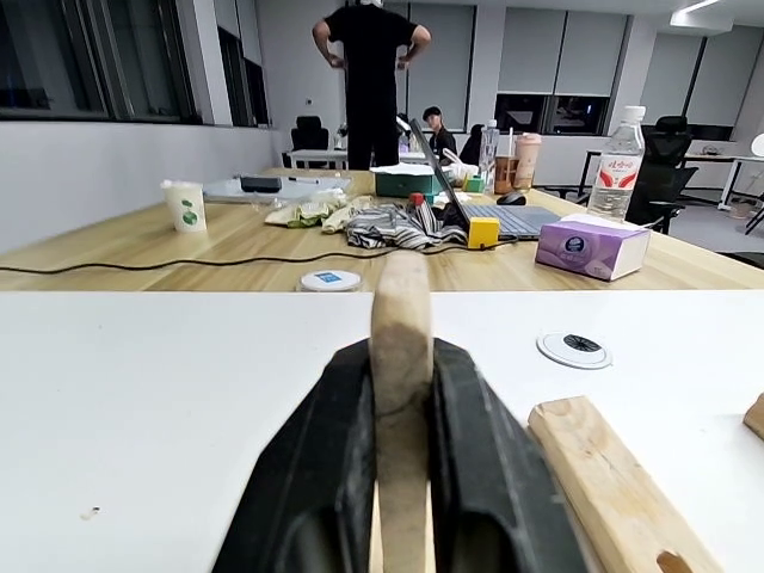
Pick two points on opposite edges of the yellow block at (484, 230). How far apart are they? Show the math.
Actual size: about 4.3 cm
Endpoints: (484, 217), (484, 247)
Size in pixels = 247 - 217 = 30 px
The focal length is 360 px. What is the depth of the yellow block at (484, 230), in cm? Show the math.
Depth = focal length * actual size / size in pixels = 360 * 4.3 / 30 = 51.6 cm
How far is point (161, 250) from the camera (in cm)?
48.4
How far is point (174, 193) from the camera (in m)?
0.558
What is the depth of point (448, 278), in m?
0.420
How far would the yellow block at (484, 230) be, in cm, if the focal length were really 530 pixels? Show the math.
Depth = focal length * actual size / size in pixels = 530 * 4.3 / 30 = 76.0 cm
